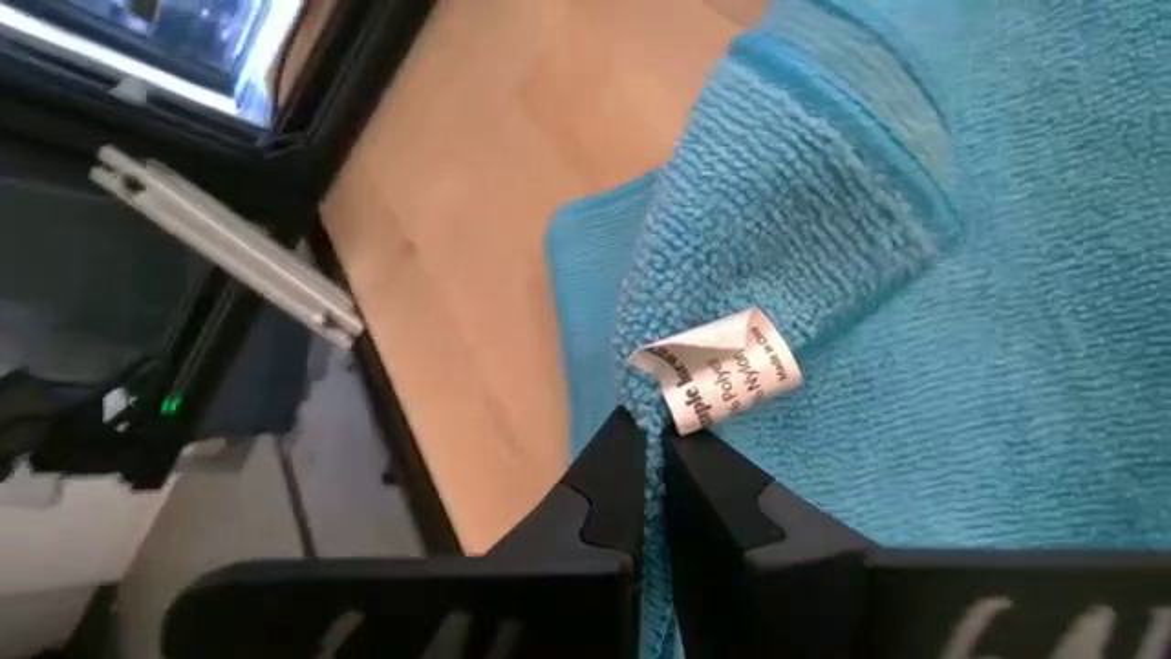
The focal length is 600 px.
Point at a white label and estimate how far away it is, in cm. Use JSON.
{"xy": [721, 365], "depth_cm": 9.3}
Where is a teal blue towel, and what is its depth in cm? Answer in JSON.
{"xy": [970, 317], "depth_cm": 12.6}
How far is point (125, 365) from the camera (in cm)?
43.8
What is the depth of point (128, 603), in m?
2.651
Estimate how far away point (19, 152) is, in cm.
28.6
